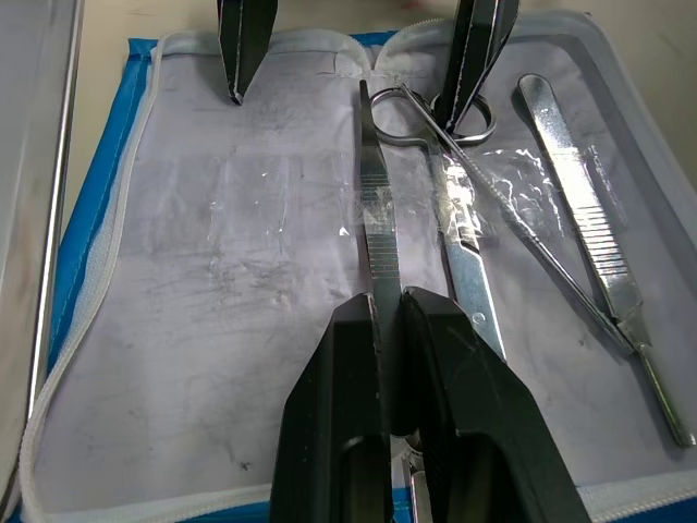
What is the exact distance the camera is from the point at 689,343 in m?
0.099

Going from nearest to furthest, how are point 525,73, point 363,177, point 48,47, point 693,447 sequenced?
point 693,447
point 363,177
point 525,73
point 48,47

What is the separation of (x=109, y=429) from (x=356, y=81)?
12.6 centimetres

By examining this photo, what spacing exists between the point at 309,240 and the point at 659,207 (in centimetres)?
9.9

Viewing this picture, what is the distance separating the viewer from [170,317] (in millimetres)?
105

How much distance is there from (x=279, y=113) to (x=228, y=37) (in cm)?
3.0

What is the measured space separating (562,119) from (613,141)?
17mm

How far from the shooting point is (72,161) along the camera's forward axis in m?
0.140

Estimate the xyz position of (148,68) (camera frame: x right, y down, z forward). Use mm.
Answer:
(-74, -71, 156)

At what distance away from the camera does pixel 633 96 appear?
0.465 feet

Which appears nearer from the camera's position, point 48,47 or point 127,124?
point 127,124

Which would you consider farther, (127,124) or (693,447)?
(127,124)

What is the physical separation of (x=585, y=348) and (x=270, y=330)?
0.247 ft

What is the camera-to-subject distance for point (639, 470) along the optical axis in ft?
0.284

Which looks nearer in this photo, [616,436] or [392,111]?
[616,436]

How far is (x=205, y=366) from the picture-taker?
0.326ft

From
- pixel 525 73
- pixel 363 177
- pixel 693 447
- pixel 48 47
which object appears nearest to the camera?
pixel 693 447

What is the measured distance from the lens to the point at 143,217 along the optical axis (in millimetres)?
120

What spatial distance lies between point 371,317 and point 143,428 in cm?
5.7

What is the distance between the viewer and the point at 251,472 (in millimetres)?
89

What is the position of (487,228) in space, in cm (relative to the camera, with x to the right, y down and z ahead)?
(3.8, -0.9, 11.7)

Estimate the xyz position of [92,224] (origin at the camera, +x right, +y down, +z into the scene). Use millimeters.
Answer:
(-75, -10, 124)

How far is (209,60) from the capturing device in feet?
0.507
